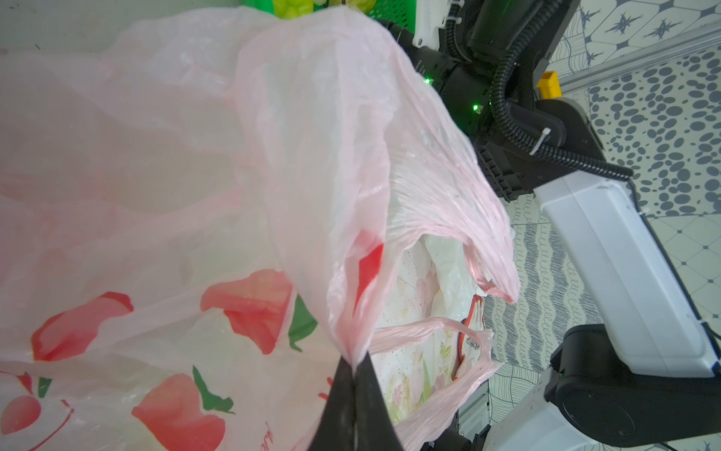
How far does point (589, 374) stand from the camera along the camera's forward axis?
243mm

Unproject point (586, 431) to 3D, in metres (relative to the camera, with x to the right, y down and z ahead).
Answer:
(0.229, 0.196, 0.249)

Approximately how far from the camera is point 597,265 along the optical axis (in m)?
0.22

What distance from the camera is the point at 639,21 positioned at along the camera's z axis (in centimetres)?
50.9

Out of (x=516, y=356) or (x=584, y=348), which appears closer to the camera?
(x=584, y=348)

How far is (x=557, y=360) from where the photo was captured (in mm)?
288

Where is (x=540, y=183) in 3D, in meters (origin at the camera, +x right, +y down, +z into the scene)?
(0.165, -0.030, 0.225)

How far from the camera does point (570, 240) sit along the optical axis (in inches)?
8.94

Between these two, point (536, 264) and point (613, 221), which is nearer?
point (613, 221)

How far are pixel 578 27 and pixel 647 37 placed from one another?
16.4cm

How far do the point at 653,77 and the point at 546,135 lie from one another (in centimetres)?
68.1

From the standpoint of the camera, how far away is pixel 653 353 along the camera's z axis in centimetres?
21.4

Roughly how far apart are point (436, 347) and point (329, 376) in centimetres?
39.5

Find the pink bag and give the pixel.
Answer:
(156, 175)

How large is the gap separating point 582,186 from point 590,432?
0.744 feet

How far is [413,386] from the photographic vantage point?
464 millimetres

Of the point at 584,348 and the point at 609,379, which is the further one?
the point at 584,348

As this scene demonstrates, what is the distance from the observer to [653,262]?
0.20 metres
